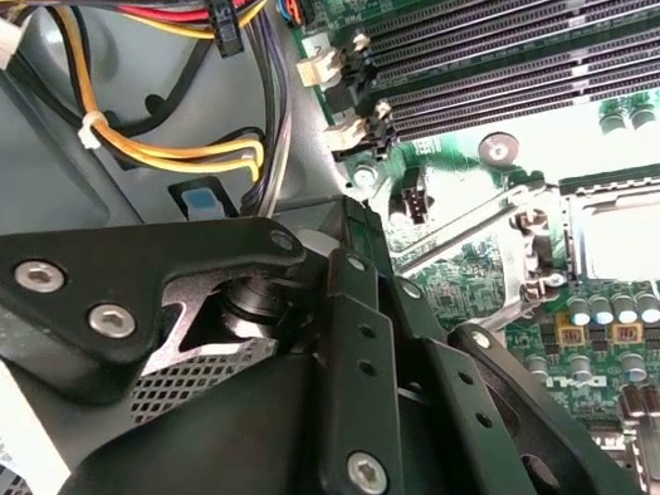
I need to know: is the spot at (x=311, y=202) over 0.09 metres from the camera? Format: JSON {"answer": true}
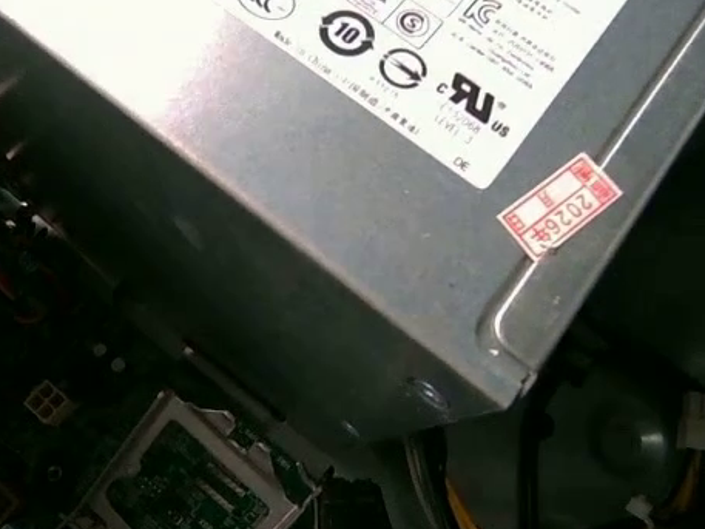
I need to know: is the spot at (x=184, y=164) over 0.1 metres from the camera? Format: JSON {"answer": false}
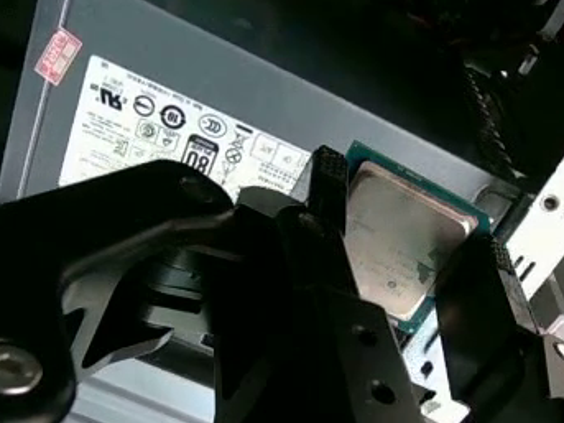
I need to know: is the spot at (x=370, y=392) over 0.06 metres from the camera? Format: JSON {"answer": true}
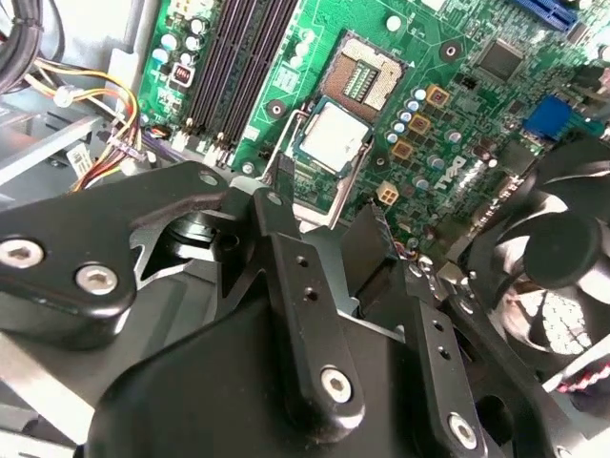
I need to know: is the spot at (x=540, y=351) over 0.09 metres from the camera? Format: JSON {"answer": true}
